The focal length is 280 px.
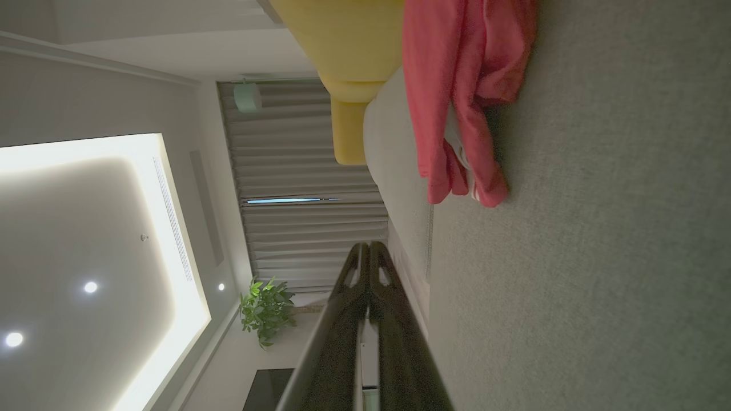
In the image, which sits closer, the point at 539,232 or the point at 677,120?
the point at 677,120

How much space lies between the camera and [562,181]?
0.148m

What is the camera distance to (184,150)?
10.076ft

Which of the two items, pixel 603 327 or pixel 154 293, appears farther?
pixel 154 293

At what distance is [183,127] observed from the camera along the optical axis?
10.003ft

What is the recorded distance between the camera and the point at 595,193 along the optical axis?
0.128 metres

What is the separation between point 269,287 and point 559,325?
376.9 centimetres

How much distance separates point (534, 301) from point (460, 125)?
0.402ft

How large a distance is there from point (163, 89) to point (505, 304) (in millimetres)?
3576

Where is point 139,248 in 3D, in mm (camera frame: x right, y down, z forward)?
(-2055, 181, 2501)

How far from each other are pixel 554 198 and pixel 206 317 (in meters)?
3.920

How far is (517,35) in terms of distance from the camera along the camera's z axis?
15.1cm

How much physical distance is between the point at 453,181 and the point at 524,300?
10.1cm

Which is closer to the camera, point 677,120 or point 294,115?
point 677,120

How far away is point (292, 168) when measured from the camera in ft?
12.074

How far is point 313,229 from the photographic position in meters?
4.010

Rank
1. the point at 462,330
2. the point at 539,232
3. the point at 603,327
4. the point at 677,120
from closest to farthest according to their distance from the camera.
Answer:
the point at 677,120 < the point at 603,327 < the point at 539,232 < the point at 462,330

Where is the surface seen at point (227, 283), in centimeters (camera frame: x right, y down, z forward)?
(-195.8, 79.0, 395.4)

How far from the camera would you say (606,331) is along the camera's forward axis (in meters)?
0.126

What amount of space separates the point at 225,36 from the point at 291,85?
6.036ft

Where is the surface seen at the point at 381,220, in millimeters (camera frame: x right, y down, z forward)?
(222, -107, 3994)

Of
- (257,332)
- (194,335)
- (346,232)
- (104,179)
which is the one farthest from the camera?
(346,232)

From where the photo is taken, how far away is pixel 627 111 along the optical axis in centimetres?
11.2
